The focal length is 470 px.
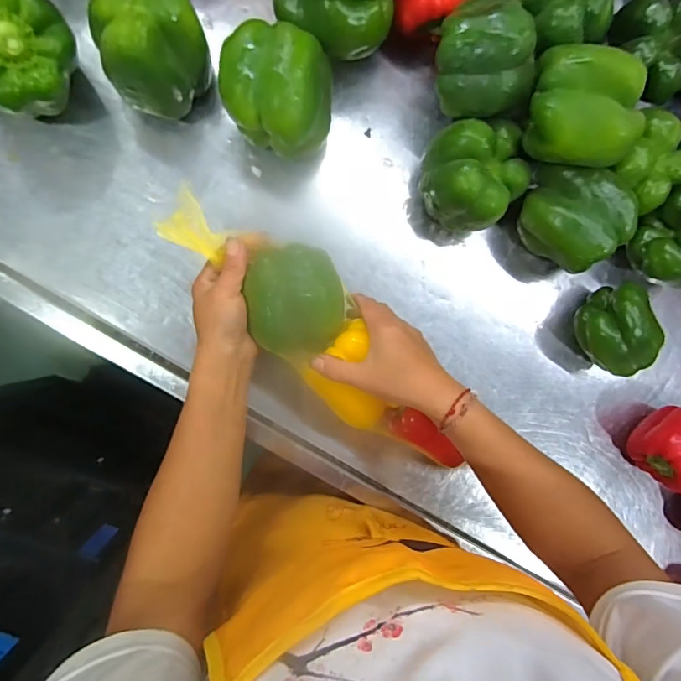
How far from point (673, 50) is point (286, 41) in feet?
1.217

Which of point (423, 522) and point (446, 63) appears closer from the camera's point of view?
point (446, 63)

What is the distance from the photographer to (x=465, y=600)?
0.245 metres

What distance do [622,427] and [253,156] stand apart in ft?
1.701

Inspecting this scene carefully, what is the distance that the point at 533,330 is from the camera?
0.537m

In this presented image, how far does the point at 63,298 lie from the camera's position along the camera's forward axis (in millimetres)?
488

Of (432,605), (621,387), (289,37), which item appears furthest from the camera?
(621,387)

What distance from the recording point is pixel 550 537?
351mm

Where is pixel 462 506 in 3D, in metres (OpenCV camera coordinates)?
(0.142, 0.193, 0.518)

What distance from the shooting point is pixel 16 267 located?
1.615 feet

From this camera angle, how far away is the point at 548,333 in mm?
535

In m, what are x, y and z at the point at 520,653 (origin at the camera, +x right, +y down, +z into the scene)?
(0.086, 0.150, 0.208)

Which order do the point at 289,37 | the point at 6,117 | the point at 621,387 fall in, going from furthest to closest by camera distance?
the point at 621,387
the point at 6,117
the point at 289,37

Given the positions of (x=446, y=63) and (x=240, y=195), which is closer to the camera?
(x=446, y=63)

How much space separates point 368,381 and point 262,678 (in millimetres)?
229

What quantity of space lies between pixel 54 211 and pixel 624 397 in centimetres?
65.0

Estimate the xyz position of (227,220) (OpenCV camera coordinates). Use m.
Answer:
(-0.113, -0.121, 0.506)

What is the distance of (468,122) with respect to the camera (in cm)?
43.8

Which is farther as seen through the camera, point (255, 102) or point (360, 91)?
point (360, 91)

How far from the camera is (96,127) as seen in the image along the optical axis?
1.636 ft

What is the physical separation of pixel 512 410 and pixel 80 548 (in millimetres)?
514

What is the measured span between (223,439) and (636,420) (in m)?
0.467

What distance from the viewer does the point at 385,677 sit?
0.722ft
